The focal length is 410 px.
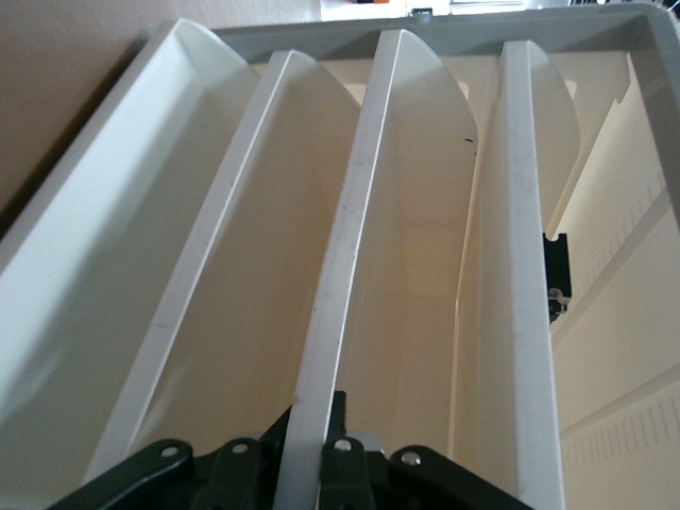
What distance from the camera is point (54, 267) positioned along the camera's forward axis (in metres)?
0.176

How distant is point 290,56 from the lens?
23.8 centimetres

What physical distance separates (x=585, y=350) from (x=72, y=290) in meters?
0.290

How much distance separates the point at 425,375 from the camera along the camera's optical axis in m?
0.415

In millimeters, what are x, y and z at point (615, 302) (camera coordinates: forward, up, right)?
(228, -24, 152)

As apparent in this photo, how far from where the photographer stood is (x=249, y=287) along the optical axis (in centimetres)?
22.3

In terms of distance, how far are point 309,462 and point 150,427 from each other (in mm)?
70

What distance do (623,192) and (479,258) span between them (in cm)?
9.3

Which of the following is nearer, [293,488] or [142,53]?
[293,488]

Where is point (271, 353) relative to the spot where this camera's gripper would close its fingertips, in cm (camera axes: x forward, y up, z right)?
(9.6, 0.3, -3.5)

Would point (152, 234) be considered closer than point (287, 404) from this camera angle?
Yes

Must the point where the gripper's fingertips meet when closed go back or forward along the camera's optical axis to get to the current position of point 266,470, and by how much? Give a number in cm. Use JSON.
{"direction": "back", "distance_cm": 5.6}

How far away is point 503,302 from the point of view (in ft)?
0.509

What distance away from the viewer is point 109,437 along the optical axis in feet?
0.468

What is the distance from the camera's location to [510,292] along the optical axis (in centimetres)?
14.8

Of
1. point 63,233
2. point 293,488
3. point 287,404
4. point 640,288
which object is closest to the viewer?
point 293,488

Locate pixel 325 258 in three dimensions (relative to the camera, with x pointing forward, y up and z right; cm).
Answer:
(16.2, 0.0, -0.7)

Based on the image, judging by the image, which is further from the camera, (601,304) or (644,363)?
(601,304)

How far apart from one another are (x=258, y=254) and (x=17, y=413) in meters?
0.125

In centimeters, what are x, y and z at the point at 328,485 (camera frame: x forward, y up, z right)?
(9.4, -5.2, -0.3)

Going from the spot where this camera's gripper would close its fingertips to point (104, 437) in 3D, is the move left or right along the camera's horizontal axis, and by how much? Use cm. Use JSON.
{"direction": "left", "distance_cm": 7.3}

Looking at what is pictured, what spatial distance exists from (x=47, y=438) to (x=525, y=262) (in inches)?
8.34

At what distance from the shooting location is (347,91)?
0.255 m

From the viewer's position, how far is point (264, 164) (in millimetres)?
221

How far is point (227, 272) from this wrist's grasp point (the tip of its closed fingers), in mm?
79

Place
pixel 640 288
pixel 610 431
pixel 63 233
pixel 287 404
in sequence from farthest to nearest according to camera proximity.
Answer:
pixel 287 404, pixel 610 431, pixel 640 288, pixel 63 233
